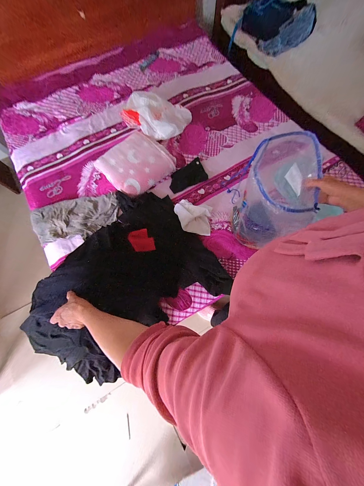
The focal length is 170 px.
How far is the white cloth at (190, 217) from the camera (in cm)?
92.6
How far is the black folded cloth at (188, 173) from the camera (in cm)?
103.7
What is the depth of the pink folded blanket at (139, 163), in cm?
100.1
